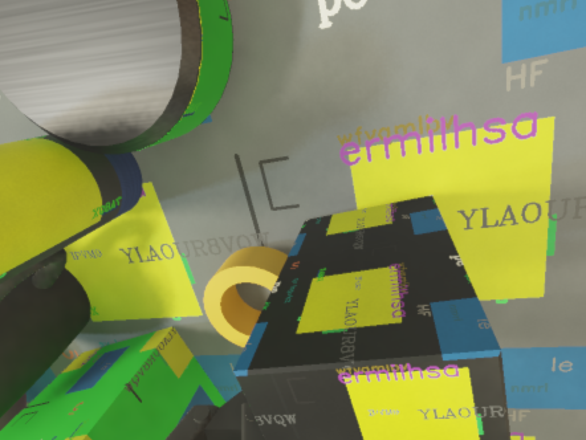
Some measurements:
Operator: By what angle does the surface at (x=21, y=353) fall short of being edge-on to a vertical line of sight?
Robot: Approx. 4 deg.
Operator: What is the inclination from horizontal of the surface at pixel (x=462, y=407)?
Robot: Approx. 0 deg.
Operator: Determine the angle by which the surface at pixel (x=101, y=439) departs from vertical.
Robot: Approx. 0 deg.
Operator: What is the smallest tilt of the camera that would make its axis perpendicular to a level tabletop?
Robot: Approx. 27 deg.
